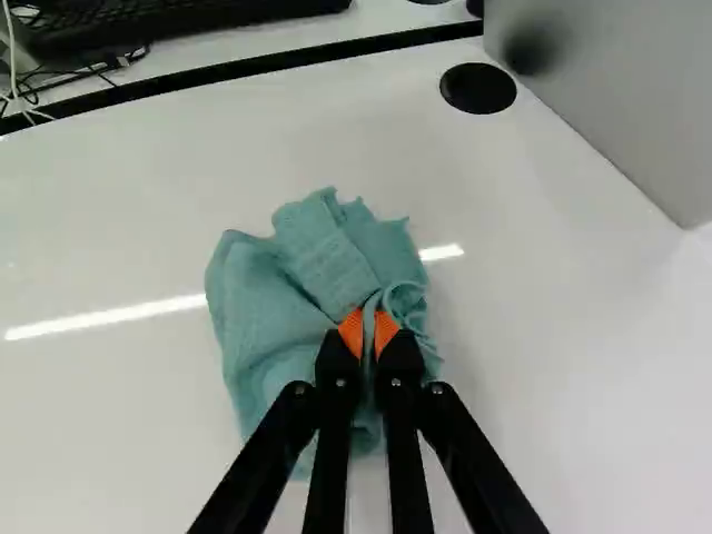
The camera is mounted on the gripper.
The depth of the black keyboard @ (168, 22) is 337 mm.
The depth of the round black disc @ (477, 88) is 312 mm.
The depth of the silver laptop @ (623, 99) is 220 mm.
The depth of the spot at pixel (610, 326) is 210 mm.
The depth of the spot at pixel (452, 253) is 239 mm.
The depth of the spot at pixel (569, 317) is 214 mm.
